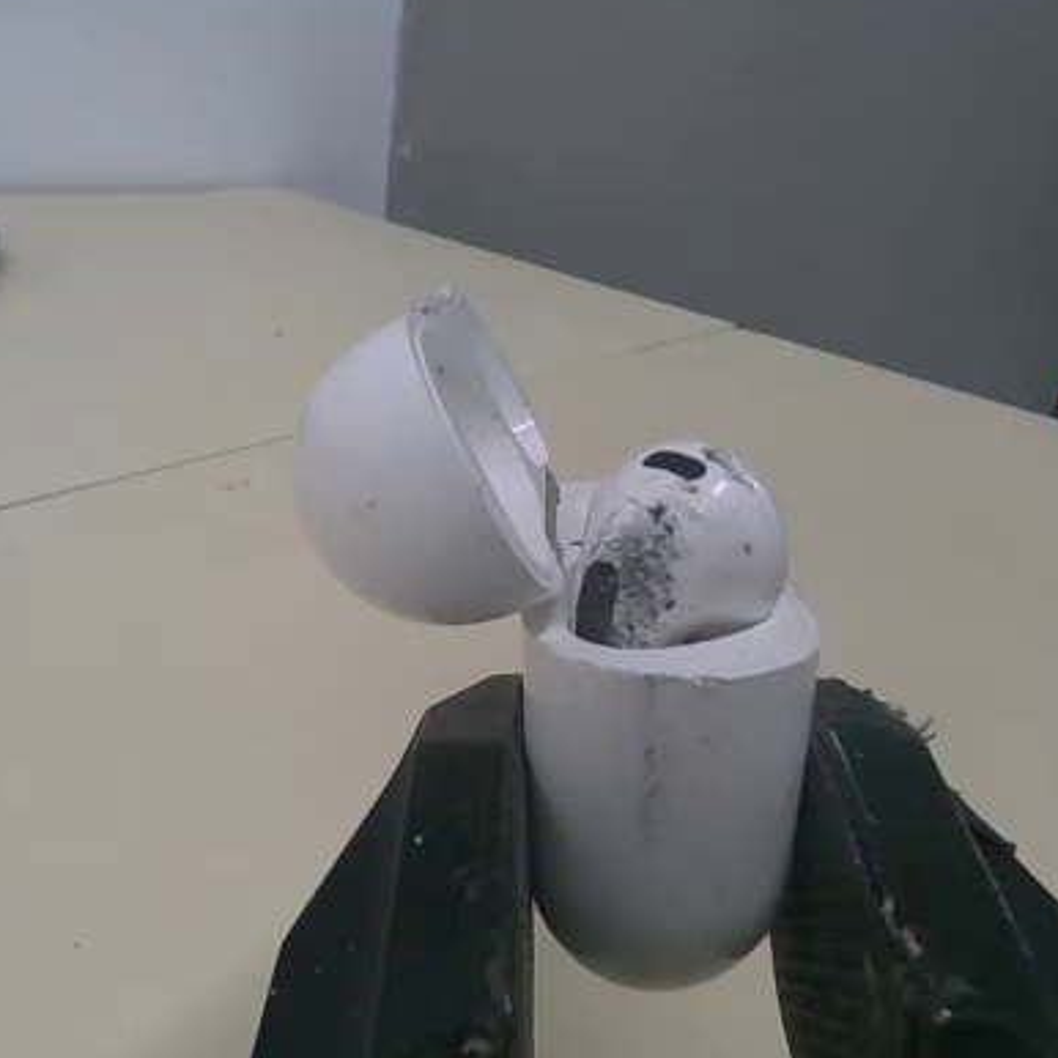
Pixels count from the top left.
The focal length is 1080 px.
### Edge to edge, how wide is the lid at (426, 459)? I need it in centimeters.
1.7 cm

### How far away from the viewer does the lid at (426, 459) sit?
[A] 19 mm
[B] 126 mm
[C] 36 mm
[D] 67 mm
[D]

